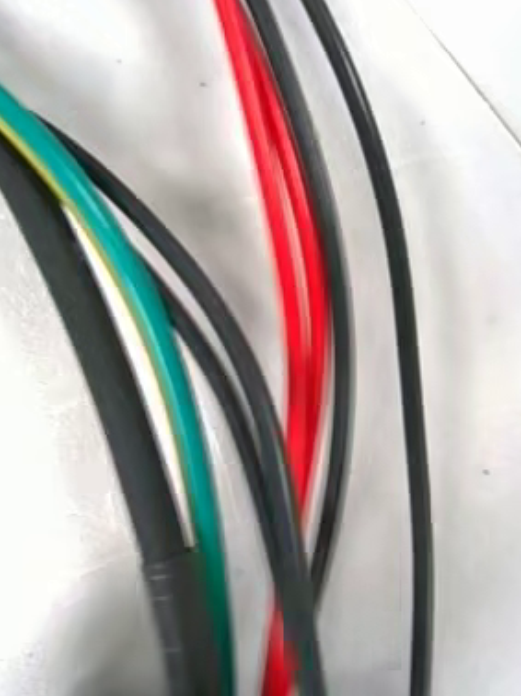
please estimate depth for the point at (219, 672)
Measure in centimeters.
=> Looks like 7.7 centimeters.
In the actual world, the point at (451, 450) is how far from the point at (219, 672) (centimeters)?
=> About 3.9 centimeters apart.
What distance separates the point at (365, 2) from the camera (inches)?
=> 3.4 inches from the camera.
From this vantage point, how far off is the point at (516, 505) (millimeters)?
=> 92 millimeters or so.
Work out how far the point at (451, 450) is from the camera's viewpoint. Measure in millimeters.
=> The camera is 91 millimeters from the point at (451, 450).
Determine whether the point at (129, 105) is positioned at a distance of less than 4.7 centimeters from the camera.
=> No
